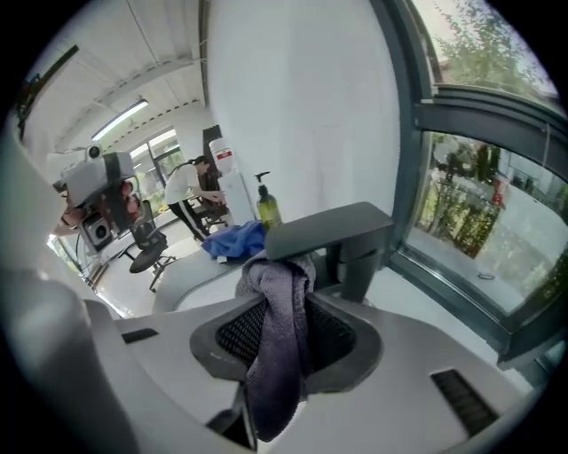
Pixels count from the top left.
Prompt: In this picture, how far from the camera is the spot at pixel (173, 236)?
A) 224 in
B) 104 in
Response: B) 104 in

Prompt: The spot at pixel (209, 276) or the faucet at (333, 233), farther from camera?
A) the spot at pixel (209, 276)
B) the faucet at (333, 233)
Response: A) the spot at pixel (209, 276)

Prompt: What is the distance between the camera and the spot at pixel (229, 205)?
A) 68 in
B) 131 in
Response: A) 68 in

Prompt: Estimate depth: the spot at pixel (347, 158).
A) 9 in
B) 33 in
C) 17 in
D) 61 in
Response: A) 9 in

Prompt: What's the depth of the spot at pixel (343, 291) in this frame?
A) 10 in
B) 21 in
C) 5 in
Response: C) 5 in

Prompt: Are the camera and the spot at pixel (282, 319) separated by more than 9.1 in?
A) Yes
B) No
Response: B) No

